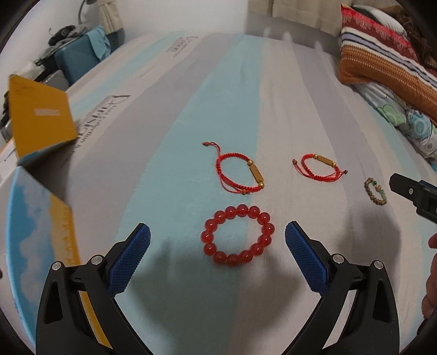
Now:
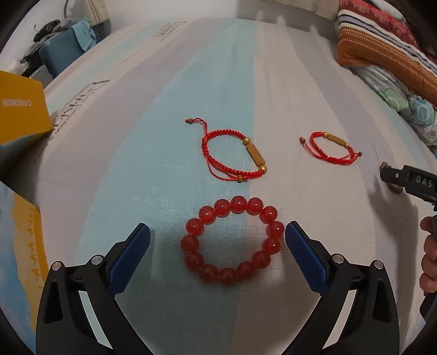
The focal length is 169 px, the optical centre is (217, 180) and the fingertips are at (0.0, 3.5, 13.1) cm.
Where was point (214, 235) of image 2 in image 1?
[224, 231]
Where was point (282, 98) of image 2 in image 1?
[282, 123]
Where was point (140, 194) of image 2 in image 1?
[168, 201]
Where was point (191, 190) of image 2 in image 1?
[208, 199]
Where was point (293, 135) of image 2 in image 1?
[288, 156]
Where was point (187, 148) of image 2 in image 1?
[204, 166]
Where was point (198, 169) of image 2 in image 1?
[213, 183]
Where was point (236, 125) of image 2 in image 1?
[243, 148]
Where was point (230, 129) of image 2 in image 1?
[238, 153]
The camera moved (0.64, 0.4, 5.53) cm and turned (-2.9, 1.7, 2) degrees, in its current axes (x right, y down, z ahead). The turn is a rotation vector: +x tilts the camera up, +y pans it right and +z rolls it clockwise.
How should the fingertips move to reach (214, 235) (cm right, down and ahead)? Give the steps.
In image 1: (224, 231)
Lens distortion: small
Corrected for the turn = (224, 231) rotated by (2.9, -1.7, -2) degrees = (221, 222)
Parallax in y = 222 - 235 = -13 px
Pixels from centre = 222 - 180 = 42 px
Depth = (focal length * move down - pixels from centre * move ahead) / parallax = (169 * 0.4 - 42 * 5.53) / (-13) = (67.6 - 232.26) / (-13) = -164.66 / (-13) = 12.7 cm
Right of the camera = (x - centre x) * depth / focal length = (214 - 217) * 12.7 / 169 = -0.2 cm
Down from the camera = (y - centre y) * depth / focal length = (235 - 180) * 12.7 / 169 = 4.1 cm
Offset = (right, down, depth) - fingertips = (-0.2, 4.1, 12.7) - (0.0, 3.5, 13.1) = (-0.2, 0.6, -0.4) cm
Would closing now pinch that exact spot? yes
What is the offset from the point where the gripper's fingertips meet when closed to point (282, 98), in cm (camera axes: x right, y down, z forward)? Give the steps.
In image 1: (282, 123)
Lens distortion: too large to triangulate
Depth by eye: about 22.9 cm
Right of the camera: about 10.3 cm
Down from the camera: about -13.0 cm
Offset = (right, down, depth) - fingertips = (10.3, -13.0, 22.9) - (0.0, 3.5, 13.1) = (10.3, -16.5, 9.8) cm
Would closing now pinch that exact spot? no
